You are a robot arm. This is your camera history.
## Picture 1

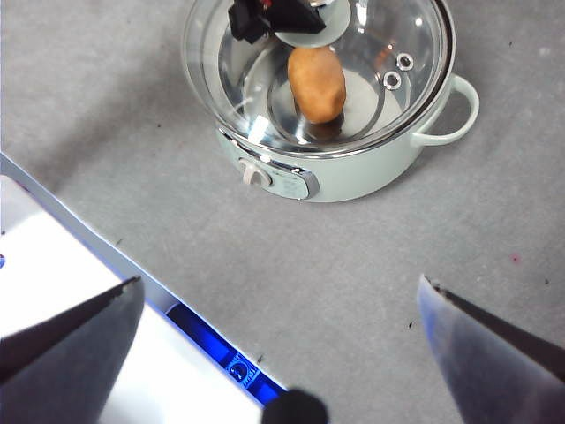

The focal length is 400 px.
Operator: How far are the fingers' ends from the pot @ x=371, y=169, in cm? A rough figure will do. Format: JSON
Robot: {"answer_cm": 27}
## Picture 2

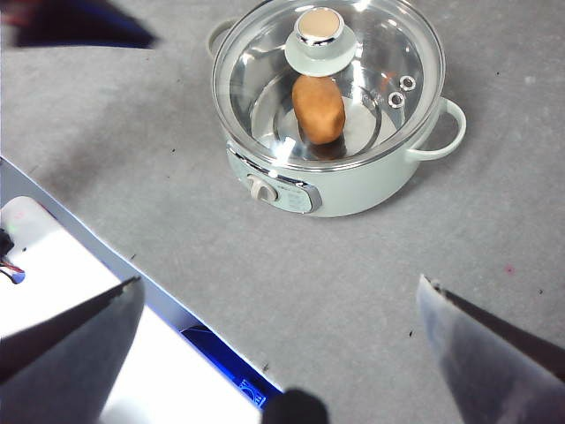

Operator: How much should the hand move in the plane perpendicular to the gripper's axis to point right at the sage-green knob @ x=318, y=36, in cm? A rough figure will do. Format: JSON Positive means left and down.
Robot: {"left_cm": -3, "down_cm": -9}
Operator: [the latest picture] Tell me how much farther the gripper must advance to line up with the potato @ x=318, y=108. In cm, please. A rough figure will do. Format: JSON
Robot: {"answer_cm": 33}
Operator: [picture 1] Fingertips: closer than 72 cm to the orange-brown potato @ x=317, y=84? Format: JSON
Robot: {"answer": true}
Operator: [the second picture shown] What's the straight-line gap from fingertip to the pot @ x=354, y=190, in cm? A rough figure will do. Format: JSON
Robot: {"answer_cm": 29}
